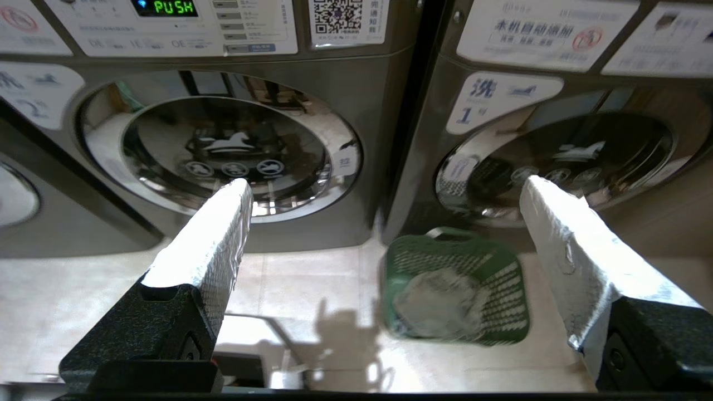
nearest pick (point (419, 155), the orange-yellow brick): orange-yellow brick not visible
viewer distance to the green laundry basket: 112.0 centimetres
